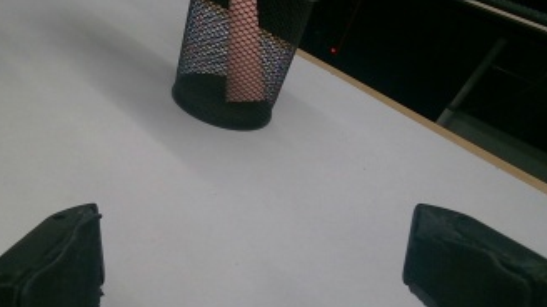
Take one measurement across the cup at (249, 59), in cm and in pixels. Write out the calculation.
Real span ≈ 7.7 cm
Edges: (182, 46), (288, 67)
Span in pixels = √((288 − 182)² + (67 − 46)²) = 108 px
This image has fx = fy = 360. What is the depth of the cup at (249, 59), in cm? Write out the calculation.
Distance from the camera = focal length × real span ÷ span in pixels = 360 × 7.7 ÷ 108 = 25.7 cm
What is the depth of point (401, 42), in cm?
152.1
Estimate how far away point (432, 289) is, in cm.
8.6
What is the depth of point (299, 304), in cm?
16.3
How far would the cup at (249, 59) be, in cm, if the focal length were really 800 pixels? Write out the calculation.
Distance from the camera = focal length × real span ÷ span in pixels = 800 × 7.7 ÷ 108 = 57.0 cm
